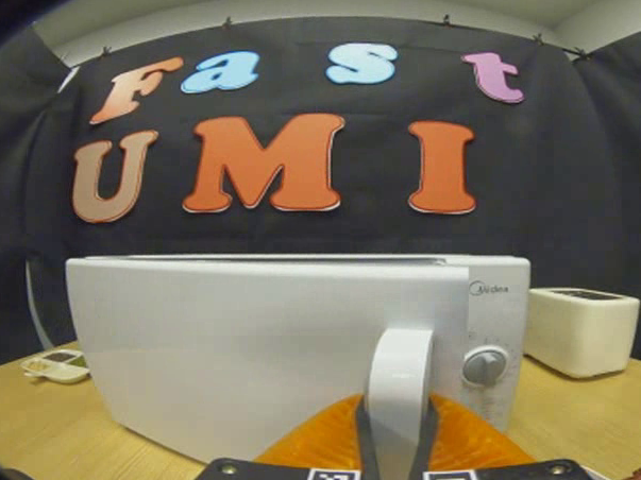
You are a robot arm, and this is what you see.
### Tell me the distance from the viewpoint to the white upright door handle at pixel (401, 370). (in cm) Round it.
10

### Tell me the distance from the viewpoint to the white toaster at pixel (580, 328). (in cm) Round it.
31

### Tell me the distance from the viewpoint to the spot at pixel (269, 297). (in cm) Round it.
14

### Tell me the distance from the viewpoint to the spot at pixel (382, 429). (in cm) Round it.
10

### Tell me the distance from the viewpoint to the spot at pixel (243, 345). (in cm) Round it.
14

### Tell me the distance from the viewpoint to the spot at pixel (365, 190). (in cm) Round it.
75

